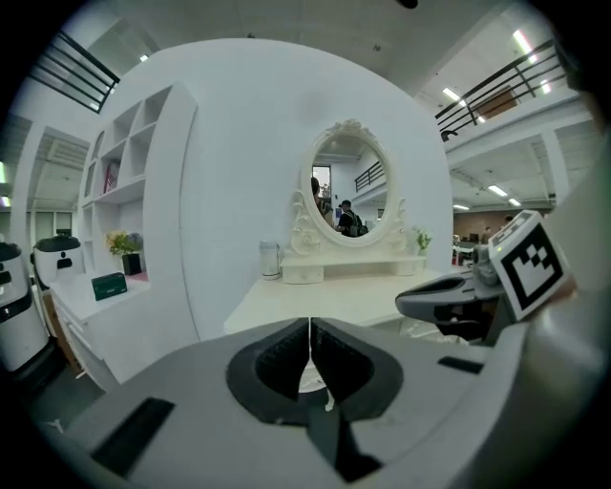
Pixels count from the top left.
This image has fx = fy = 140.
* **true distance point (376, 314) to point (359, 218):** 53.7 cm
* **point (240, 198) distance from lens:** 69.4 cm
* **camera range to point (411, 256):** 67.4 cm
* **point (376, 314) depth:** 33.9 cm
